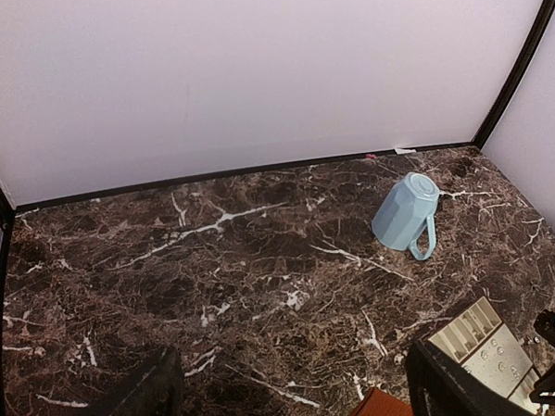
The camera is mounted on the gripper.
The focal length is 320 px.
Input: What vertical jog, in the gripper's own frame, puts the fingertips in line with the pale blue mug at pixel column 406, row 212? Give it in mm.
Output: Move the gripper 115 mm down.
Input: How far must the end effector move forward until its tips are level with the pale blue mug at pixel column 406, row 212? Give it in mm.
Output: 331 mm or so.
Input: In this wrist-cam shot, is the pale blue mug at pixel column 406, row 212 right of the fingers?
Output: Yes
